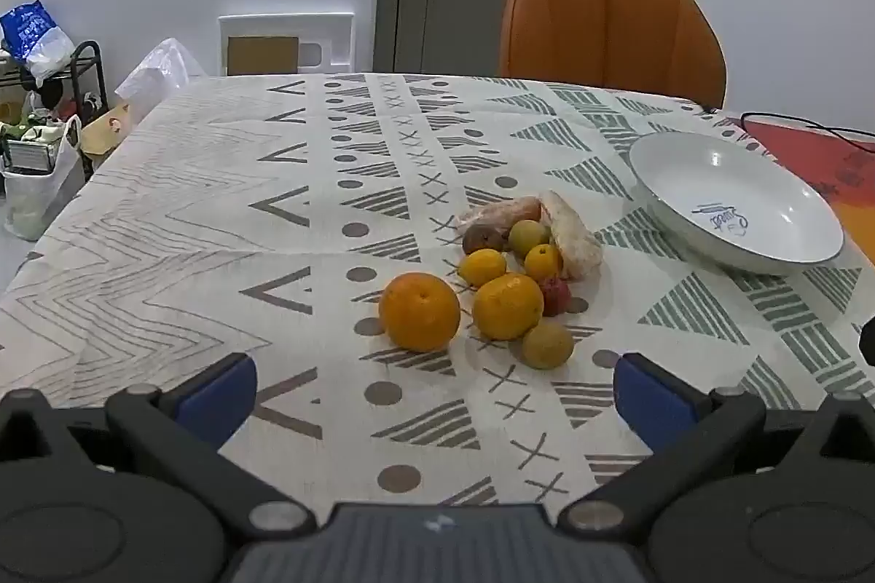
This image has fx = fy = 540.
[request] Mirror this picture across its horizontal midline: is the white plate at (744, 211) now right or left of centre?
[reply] Right
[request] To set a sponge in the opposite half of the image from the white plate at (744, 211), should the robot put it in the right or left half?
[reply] Left
